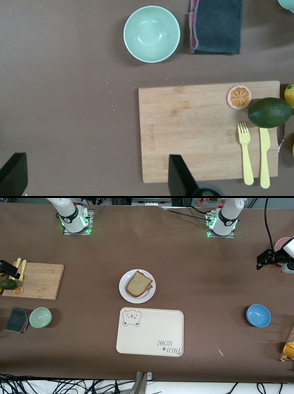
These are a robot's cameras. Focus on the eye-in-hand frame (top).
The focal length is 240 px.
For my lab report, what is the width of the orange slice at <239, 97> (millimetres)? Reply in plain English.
Roughly 59 millimetres.
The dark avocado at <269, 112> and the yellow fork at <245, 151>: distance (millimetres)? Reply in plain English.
It comes to 123 millimetres.
